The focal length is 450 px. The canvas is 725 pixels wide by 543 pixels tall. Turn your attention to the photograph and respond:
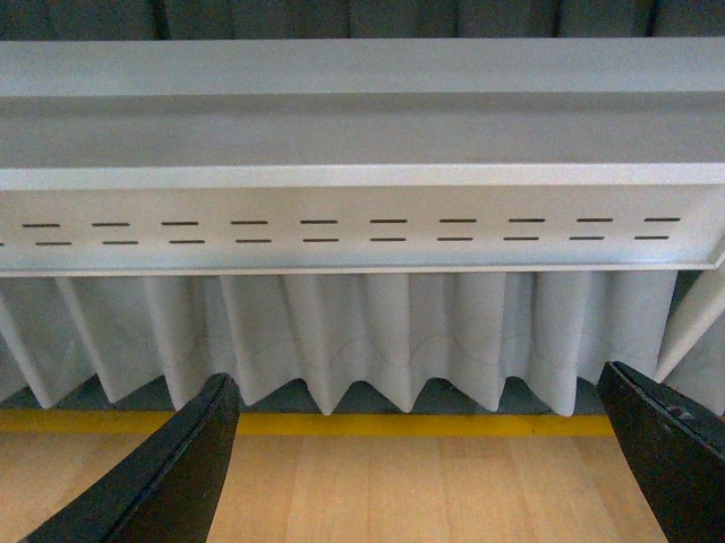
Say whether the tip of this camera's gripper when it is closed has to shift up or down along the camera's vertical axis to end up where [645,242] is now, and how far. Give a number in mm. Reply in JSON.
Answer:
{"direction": "up", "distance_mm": 68}

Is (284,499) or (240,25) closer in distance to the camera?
(240,25)

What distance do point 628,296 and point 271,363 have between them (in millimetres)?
578

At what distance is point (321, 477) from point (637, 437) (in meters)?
0.690

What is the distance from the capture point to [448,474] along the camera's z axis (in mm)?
706

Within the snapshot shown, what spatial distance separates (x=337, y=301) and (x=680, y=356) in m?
0.536

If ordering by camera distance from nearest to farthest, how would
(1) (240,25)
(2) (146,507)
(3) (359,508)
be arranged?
(2) (146,507) < (1) (240,25) < (3) (359,508)

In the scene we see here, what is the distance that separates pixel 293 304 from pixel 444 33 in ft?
1.441

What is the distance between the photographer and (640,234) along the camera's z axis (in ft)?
1.911

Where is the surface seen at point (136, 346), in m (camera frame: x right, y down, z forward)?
(-0.395, 0.122, 0.783)

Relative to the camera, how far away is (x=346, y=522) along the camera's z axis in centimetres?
64.8

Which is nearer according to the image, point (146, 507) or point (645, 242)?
point (146, 507)

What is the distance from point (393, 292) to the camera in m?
0.691

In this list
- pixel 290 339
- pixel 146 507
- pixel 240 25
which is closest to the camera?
pixel 146 507

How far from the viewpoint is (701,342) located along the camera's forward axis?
0.752 meters

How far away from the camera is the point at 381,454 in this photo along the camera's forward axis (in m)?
0.735

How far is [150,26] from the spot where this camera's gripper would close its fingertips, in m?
0.594

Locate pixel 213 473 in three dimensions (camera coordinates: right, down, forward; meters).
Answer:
(-0.029, 0.038, 0.086)

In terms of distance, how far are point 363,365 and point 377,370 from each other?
0.027 meters

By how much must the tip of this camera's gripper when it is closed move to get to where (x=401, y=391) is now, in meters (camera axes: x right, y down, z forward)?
(0.054, 0.161, 0.618)

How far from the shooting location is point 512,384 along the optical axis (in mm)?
800

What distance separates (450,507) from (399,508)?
0.249 ft

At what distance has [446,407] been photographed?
79.4cm

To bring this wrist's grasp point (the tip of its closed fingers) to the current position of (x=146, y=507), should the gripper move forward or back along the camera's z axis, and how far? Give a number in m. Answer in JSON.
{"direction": "back", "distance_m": 0.035}

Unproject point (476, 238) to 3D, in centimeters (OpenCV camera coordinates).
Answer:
(15.0, -5.1, 59.7)

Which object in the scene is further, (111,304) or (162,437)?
(111,304)

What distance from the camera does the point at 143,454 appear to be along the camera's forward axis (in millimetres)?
73
